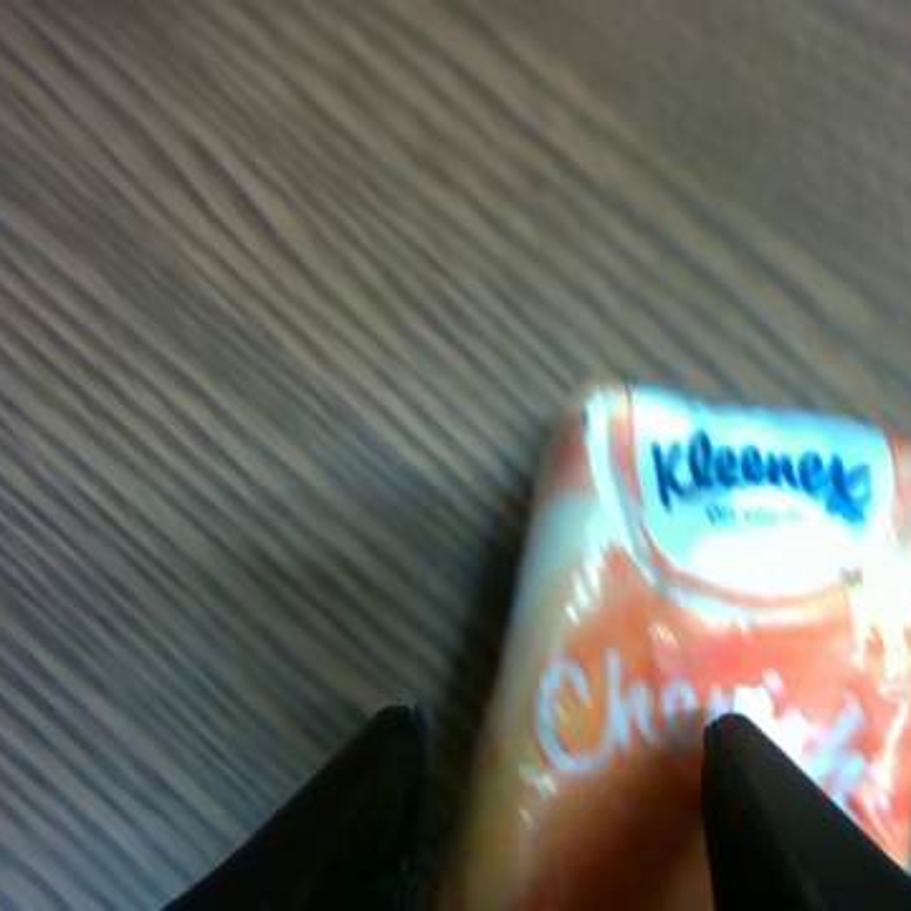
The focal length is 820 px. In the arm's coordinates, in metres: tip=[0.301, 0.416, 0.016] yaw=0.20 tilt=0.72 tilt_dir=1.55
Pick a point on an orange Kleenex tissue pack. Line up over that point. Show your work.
Orange Kleenex tissue pack: at (745, 595)
Spot straight below the gripper: (571, 753)
Error right in the image ≈ 0.019 m
Error up in the image ≈ 0.018 m
Image right, in the arm's axes = (cos(yaw), sin(yaw)) = (cos(0.20), sin(0.20)) = (0.980, 0.199)
Image up, in the arm's axes = (-sin(yaw), cos(yaw)) = (-0.199, 0.980)
Move = error right · image right + error up · image up = 0.019 · (0.980, 0.199) + 0.018 · (-0.199, 0.980) = (0.015, 0.021) m
Goal = tip + move = (0.301, 0.416) + (0.015, 0.021) = (0.316, 0.437) m
Distance to move = √(0.015² + 0.021²) = 0.026 m
Already lined up (within 0.02 m)? 0.026 ≥ 0.02, so no
